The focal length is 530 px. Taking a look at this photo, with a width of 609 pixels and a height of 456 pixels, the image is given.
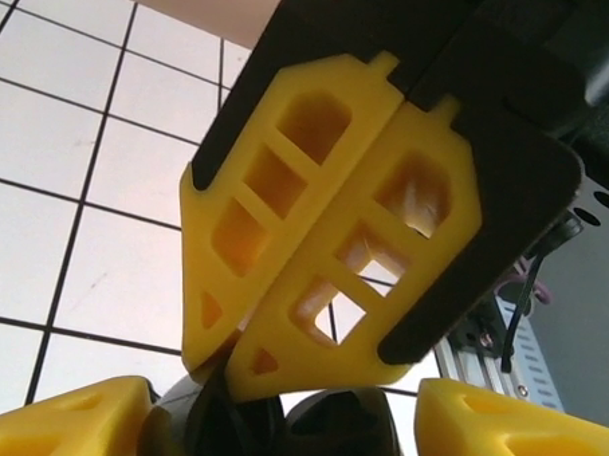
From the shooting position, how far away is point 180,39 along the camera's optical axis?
54.9 centimetres

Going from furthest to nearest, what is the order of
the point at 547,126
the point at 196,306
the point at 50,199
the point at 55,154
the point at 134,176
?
the point at 134,176 → the point at 55,154 → the point at 50,199 → the point at 196,306 → the point at 547,126

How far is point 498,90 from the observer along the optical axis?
0.07 m

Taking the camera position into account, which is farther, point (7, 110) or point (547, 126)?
point (7, 110)

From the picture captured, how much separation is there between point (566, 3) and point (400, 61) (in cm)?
2.2

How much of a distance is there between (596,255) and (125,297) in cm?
63.5

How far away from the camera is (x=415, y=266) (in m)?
0.08

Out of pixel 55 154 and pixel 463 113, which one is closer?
pixel 463 113

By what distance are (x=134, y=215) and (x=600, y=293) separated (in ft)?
1.86

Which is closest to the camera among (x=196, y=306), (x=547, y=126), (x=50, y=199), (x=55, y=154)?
(x=547, y=126)

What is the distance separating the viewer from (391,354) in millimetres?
81

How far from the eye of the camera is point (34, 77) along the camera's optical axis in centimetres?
41.3

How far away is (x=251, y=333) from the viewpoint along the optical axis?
0.300 feet

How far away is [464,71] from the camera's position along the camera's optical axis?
73 mm

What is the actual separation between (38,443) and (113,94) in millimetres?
424

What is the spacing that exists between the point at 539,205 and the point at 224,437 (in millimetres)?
58

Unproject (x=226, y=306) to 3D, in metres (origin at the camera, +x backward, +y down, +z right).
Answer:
(-0.092, 0.014, -0.014)

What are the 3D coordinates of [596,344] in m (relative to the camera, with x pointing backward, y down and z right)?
(-0.590, 0.125, 0.314)

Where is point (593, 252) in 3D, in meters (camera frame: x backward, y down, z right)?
(-0.724, 0.032, 0.384)

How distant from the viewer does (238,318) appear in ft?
0.30

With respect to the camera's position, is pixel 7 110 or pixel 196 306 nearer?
pixel 196 306

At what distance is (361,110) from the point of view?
3.12 inches
